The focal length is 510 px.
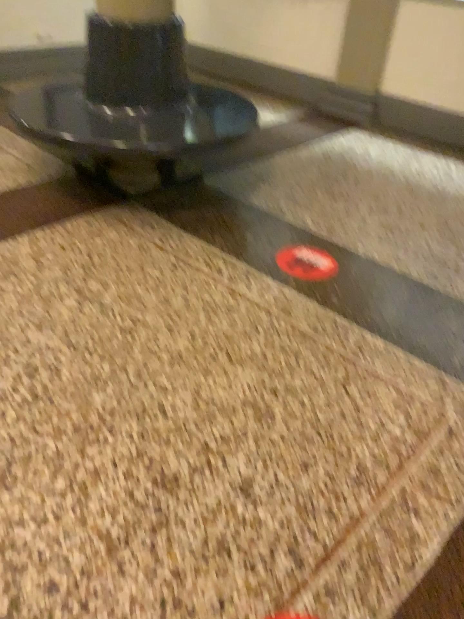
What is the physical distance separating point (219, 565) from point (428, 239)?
6.97 ft

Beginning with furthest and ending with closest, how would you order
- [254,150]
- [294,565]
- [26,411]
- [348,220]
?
[254,150] → [348,220] → [26,411] → [294,565]

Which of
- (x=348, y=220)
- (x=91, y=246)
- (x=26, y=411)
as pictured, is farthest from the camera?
(x=348, y=220)

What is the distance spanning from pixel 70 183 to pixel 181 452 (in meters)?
2.05

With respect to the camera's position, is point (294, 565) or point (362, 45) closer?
point (294, 565)

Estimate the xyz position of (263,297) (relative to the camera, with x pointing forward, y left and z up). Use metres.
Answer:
(2.22, -0.14, 0.02)

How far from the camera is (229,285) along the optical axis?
229 centimetres

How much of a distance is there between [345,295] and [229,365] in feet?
2.34

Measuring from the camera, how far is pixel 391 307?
2.23 m

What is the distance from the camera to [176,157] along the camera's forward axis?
8.28 feet

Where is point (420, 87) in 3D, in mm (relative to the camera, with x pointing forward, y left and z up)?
(4105, -1510, 1719)

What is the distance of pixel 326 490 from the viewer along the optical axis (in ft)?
4.77

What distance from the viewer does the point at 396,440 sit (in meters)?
1.62

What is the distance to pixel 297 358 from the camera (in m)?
1.91

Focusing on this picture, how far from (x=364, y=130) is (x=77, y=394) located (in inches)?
142

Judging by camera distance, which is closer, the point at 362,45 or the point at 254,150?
the point at 254,150

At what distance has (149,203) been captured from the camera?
2.90m

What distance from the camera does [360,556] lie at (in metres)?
1.30

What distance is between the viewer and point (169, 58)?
2.63 m

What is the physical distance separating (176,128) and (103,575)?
206 centimetres

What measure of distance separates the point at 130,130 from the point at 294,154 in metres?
1.61

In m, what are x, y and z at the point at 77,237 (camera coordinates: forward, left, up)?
(2.53, 0.75, 0.32)

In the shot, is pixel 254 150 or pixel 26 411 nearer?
pixel 26 411
